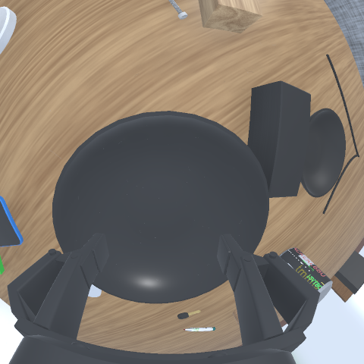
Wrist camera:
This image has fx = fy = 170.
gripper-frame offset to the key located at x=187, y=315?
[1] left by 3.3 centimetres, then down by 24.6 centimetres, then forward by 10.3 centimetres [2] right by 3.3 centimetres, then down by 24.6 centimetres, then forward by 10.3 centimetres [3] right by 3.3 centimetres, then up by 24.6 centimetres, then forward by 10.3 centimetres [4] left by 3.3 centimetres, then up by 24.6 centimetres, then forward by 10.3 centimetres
[2] right by 3.3 centimetres, then down by 24.6 centimetres, then forward by 10.3 centimetres
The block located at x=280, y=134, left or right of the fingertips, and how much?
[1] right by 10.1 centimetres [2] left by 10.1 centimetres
[1] right by 10.1 centimetres
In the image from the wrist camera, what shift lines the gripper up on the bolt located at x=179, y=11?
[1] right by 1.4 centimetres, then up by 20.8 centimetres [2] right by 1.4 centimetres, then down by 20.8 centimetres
[1] right by 1.4 centimetres, then up by 20.8 centimetres
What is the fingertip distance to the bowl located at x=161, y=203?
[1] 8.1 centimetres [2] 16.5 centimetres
[1] 8.1 centimetres
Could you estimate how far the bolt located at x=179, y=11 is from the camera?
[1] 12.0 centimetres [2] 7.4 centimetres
[1] 12.0 centimetres
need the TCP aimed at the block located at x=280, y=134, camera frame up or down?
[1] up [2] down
[1] up
